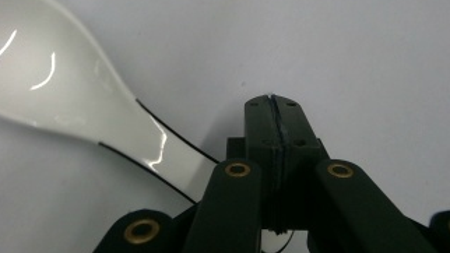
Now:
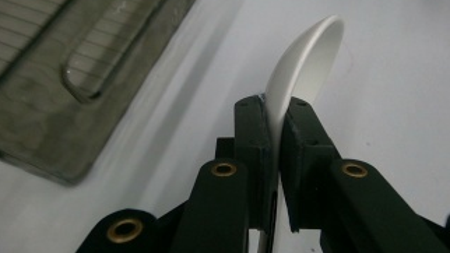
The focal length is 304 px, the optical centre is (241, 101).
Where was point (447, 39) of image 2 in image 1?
out of view
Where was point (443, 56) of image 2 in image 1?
out of view
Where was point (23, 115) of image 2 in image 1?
out of view
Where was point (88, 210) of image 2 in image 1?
out of view
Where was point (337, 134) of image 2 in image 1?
[207, 69]
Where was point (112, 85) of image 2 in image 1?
out of view
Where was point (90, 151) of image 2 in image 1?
out of view
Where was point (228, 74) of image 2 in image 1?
out of view
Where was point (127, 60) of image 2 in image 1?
out of view
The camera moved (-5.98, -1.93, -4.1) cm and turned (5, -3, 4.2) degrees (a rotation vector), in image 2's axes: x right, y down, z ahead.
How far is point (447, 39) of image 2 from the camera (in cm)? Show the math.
Match in image 1: out of view, so can't triangulate
Estimated depth ≈ 19.4 cm
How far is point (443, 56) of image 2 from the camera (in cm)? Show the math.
Match in image 1: out of view, so can't triangulate
Estimated depth ≈ 18.8 cm
